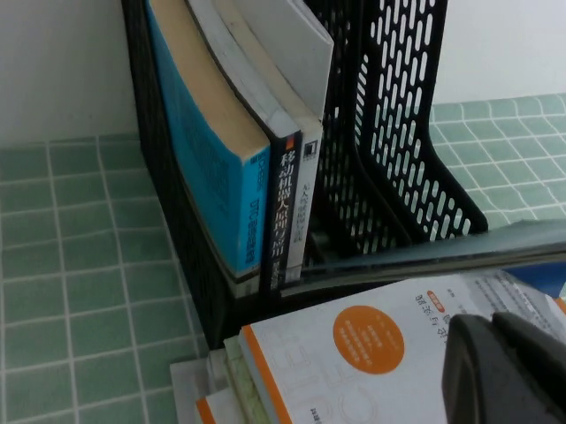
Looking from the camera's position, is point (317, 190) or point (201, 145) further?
point (317, 190)

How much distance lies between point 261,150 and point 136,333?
0.26 meters

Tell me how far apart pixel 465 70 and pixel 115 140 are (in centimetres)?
47.9

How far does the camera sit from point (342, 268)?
1.402ft

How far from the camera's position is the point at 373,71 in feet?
1.91

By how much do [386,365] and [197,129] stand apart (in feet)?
0.65

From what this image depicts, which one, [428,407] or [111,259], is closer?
[428,407]

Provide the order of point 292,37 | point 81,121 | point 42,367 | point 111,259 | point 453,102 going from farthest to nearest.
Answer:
1. point 453,102
2. point 81,121
3. point 111,259
4. point 42,367
5. point 292,37

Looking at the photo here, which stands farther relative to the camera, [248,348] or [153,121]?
[153,121]

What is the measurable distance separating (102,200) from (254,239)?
0.894ft

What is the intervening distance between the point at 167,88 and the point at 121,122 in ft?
0.83

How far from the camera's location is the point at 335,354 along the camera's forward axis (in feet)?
1.19

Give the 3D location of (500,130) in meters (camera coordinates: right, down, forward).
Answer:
(0.310, -0.126, 0.779)

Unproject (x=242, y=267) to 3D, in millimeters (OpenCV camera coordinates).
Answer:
(-28, 33, 356)

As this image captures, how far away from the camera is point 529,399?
0.08 m

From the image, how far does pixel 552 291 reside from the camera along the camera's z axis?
43.3cm

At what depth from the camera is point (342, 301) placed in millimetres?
391

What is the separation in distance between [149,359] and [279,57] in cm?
27.4

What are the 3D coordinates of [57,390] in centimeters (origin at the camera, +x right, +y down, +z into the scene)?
(-17.5, 13.3, 41.8)

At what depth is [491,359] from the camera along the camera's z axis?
0.09 metres

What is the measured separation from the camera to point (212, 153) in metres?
0.29

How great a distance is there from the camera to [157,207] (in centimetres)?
56.0

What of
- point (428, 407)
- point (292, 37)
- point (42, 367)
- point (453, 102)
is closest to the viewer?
point (292, 37)
